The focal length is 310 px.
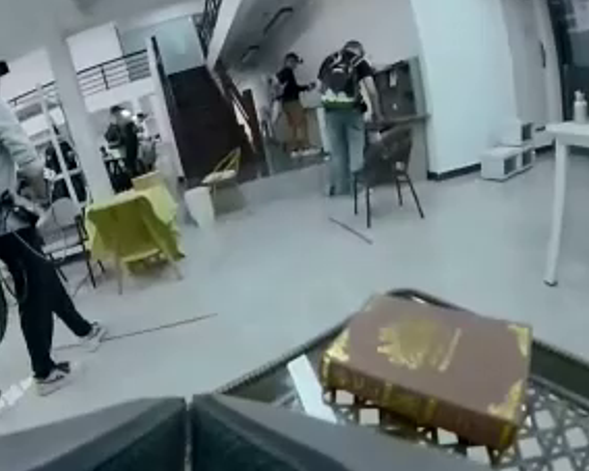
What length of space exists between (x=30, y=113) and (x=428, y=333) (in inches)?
154.93

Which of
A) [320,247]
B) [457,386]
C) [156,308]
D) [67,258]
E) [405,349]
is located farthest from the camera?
[67,258]

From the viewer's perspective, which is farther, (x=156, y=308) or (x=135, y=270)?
(x=135, y=270)

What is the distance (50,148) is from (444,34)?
14.447 feet

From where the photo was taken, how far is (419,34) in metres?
3.00

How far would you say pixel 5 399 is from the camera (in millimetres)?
1048

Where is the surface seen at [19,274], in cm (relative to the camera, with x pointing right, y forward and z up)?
(-124.0, 105.1, -18.7)

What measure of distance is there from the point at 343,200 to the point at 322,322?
6.598 feet

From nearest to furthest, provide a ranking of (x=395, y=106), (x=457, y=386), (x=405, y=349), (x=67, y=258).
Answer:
(x=457, y=386) → (x=405, y=349) → (x=67, y=258) → (x=395, y=106)

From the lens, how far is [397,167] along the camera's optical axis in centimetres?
257.1

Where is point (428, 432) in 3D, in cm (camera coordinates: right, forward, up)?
(15.9, 31.8, -21.0)

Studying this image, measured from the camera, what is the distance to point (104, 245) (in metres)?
1.95

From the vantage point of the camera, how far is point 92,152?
3021mm

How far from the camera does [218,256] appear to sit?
253.1 centimetres

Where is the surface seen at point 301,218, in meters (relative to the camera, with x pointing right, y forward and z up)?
(0.073, 3.084, 0.159)

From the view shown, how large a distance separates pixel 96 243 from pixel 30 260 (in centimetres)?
86.6

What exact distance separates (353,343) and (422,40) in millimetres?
3619

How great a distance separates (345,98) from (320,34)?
8.000ft

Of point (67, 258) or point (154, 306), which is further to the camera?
point (67, 258)

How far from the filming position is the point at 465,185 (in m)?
3.25

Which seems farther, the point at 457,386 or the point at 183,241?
the point at 183,241

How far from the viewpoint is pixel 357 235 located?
2.53 meters

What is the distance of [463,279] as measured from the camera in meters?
1.77
